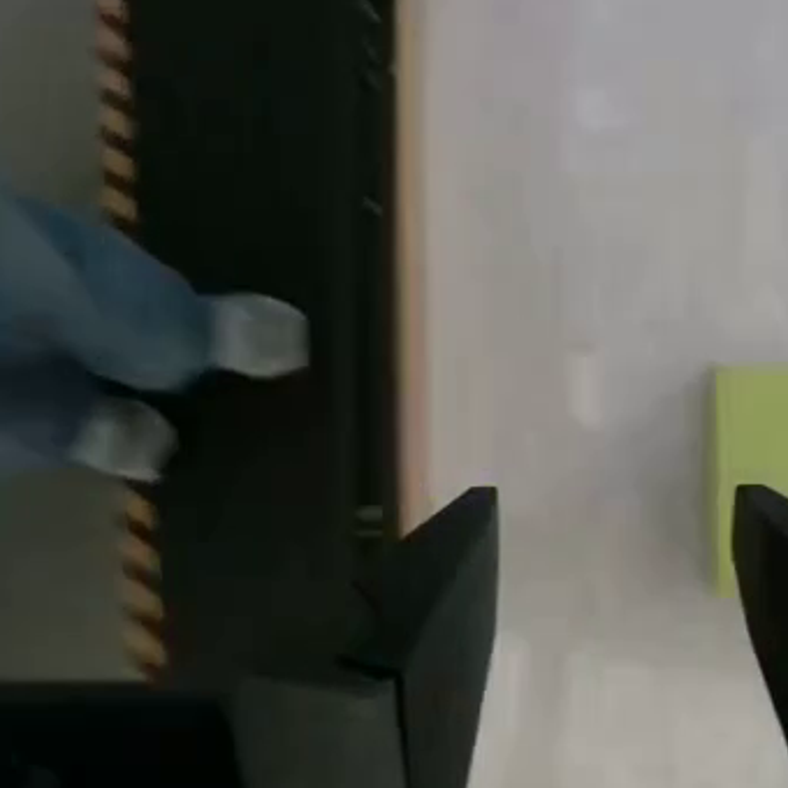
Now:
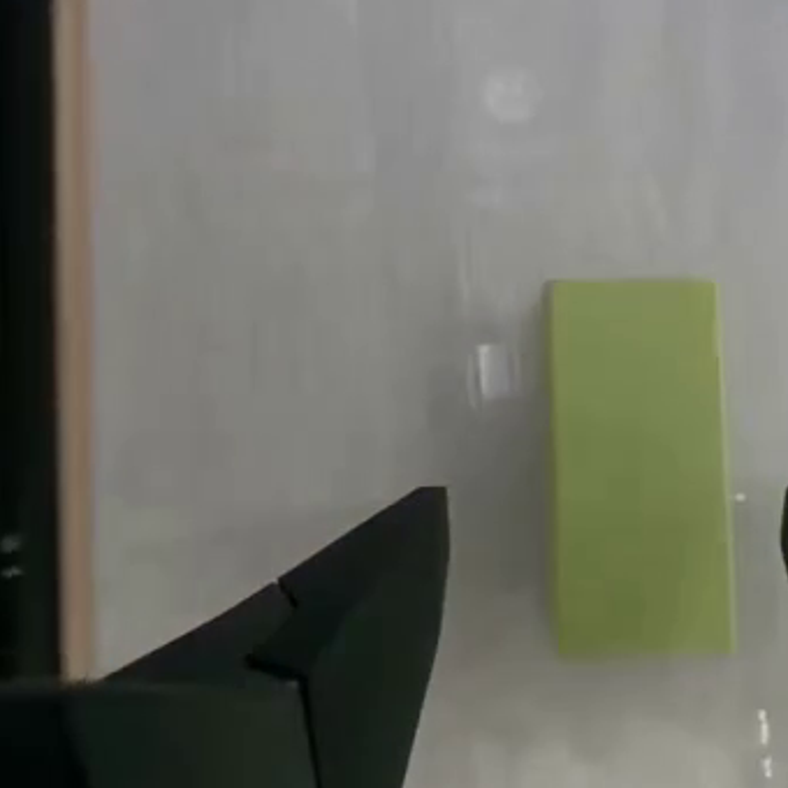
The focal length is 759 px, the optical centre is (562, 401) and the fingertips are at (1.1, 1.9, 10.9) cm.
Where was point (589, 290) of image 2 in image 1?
[740, 375]
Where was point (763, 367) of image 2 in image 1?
out of view
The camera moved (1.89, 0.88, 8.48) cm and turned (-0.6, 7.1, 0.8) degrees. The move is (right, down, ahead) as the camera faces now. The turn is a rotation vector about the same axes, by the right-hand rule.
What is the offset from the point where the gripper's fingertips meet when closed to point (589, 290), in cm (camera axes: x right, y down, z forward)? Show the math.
In image 1: (740, 375)
Lens distortion: small
Corrected for the turn = (740, 375) rotated by (0.6, -7.1, -0.8) degrees = (643, 366)
Parallax in y = 366 - 290 = 76 px
Pixels from centre = 366 - 401 = -35 px
Depth = (focal length * move down - pixels from centre * move ahead) / parallax = (759 * 0.88 - (-35) * 8.48) / 76 = (667.92 - (-296.8)) / 76 = 964.72 / 76 = 12.7 cm
Right of the camera = (x - centre x) * depth / focal length = (589 - 562) * 12.7 / 759 = 0.5 cm
Down from the camera = (y - centre y) * depth / focal length = (290 - 401) * 12.7 / 759 = -1.9 cm
Offset = (right, down, depth) - fingertips = (0.5, -1.9, 12.7) - (1.1, 1.9, 10.9) = (-0.6, -3.8, 1.8) cm
Between the fingers? no
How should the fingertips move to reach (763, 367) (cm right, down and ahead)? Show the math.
In image 1: out of view, so can't triangulate
Depth by eye ~ 14.1 cm
Right of the camera = (x - centre x) * depth / focal length = (763 - 562) * 14.1 / 759 = 3.7 cm
Down from the camera = (y - centre y) * depth / focal length = (367 - 401) * 14.1 / 759 = -0.6 cm
Offset = (right, down, depth) - fingertips = (3.7, -0.6, 14.1) - (1.1, 1.9, 10.9) = (2.6, -2.5, 3.2) cm
Between the fingers? no
